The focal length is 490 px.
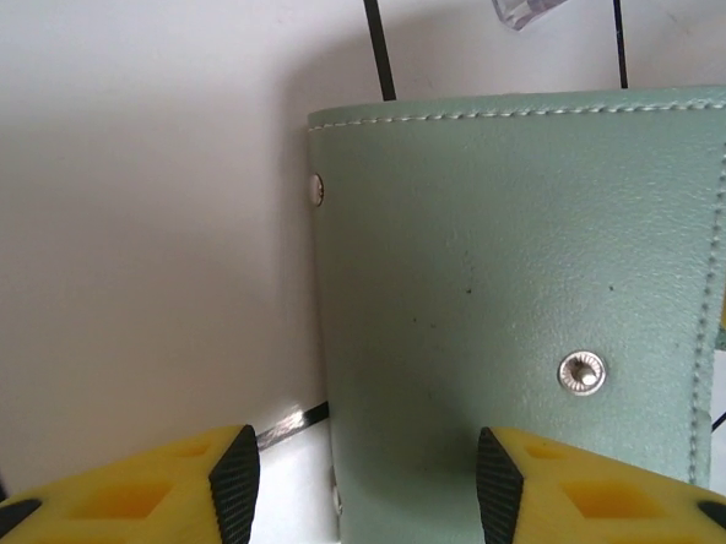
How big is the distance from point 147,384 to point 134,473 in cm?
2.6

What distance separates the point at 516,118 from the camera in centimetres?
8.5

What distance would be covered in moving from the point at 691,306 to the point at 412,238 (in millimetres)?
52

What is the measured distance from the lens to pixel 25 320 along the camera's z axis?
83mm

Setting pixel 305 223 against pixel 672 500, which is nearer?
pixel 672 500

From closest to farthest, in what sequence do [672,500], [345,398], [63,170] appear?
[672,500]
[63,170]
[345,398]

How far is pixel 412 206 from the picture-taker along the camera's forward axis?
90mm

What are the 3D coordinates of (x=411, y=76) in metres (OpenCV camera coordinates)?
(0.012, -0.049, 0.121)

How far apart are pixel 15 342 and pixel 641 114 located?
0.376 feet

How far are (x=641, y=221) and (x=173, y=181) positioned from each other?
0.285 ft

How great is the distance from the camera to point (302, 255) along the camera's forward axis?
4.32 inches

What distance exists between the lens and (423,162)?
0.09 metres

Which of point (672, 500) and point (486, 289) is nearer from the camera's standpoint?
point (672, 500)

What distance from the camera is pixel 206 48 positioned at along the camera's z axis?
0.312ft

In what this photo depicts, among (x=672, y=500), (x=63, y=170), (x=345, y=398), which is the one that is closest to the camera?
(x=672, y=500)

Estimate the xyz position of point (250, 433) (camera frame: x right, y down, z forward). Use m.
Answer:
(-0.021, 0.030, 0.089)

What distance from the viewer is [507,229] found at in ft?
0.29

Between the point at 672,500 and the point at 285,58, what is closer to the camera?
the point at 672,500

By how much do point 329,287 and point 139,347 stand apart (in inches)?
1.55

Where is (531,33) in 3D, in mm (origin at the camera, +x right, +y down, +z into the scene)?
(50, -70, 142)

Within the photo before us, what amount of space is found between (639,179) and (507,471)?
0.179ft

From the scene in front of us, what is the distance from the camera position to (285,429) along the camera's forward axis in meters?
0.11

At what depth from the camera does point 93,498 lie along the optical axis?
6.6 centimetres
